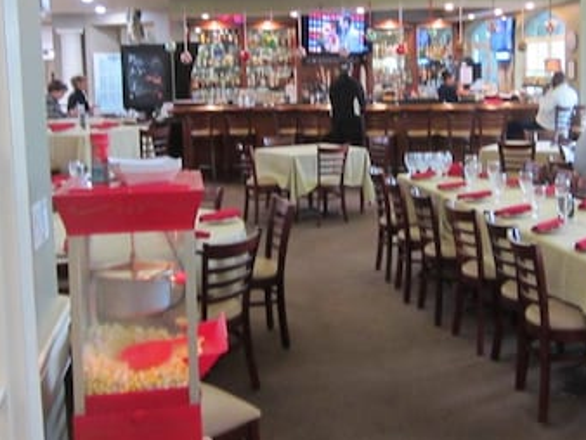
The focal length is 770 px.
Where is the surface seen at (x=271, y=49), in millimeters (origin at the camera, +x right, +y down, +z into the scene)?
(-408, -3226, 14431)

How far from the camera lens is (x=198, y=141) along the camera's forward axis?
1287cm

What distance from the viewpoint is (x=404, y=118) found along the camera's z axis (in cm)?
1183

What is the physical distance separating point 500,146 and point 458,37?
620 cm

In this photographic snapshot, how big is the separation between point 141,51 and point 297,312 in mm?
12818

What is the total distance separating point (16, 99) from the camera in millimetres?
1698

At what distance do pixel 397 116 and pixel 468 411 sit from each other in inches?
322

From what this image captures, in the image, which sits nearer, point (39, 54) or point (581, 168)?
point (39, 54)

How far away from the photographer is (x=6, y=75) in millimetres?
1624

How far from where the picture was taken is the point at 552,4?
12374mm

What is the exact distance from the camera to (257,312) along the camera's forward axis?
19.7 feet

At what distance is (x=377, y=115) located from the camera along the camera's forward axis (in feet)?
39.0

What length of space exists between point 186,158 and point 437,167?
6.68m

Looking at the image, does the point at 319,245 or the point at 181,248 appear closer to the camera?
the point at 181,248

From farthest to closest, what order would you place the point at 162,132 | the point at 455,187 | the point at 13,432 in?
the point at 162,132, the point at 455,187, the point at 13,432

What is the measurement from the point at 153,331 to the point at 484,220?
2.98 m

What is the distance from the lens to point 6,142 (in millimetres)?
1661

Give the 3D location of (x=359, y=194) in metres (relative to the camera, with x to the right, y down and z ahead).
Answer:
(0.89, -0.34, 10.22)

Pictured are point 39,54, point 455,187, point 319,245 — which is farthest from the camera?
point 319,245

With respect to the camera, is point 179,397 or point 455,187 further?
point 455,187

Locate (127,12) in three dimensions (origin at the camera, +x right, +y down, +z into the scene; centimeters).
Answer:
(-380, -480, 1795)

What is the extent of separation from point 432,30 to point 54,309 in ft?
42.1

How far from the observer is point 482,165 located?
7788 mm
